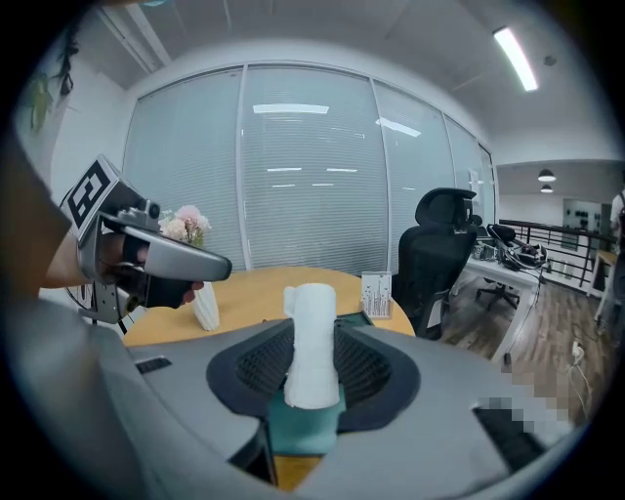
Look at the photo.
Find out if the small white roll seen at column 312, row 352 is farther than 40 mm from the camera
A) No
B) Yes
B
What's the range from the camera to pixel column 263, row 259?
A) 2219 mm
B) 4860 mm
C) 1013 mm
C
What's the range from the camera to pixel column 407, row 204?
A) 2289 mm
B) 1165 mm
B
